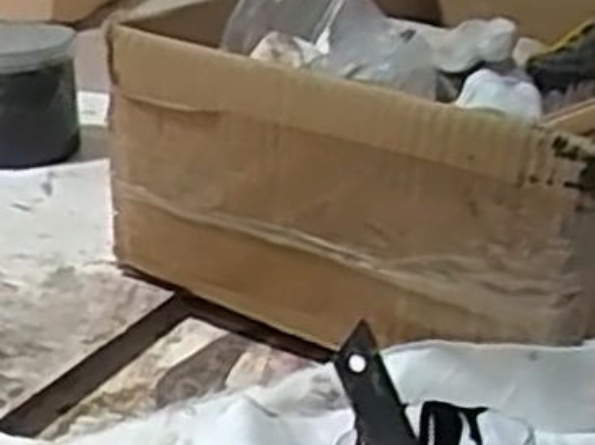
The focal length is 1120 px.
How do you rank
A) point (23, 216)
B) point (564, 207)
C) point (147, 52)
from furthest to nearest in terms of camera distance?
point (23, 216) > point (147, 52) > point (564, 207)

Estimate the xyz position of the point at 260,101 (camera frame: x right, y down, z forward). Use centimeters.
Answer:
(-1.5, -5.1, 47.8)

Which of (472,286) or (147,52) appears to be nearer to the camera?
(472,286)

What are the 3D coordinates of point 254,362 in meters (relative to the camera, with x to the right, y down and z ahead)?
(-0.020, 0.065, 0.519)

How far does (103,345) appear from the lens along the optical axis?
0.507 m

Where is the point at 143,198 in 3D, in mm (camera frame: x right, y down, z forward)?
(-74, -11, 541)

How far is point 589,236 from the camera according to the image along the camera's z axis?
1.358ft

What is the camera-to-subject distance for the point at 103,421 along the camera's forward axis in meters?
0.461

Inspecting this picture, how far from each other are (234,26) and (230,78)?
133 mm

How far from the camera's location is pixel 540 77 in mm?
615

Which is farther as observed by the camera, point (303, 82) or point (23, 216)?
point (23, 216)

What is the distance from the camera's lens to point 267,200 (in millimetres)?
493

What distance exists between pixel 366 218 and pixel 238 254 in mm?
80

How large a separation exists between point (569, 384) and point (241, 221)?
0.531 feet

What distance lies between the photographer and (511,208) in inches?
16.72

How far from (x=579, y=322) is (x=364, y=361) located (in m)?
0.119

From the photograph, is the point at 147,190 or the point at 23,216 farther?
the point at 23,216

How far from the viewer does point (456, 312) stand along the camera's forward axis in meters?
0.453

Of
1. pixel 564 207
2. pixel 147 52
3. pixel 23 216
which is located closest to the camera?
pixel 564 207

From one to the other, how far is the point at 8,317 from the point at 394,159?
8.12 inches

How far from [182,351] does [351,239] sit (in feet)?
0.359

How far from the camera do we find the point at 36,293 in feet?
1.824

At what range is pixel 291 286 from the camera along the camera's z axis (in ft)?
1.677
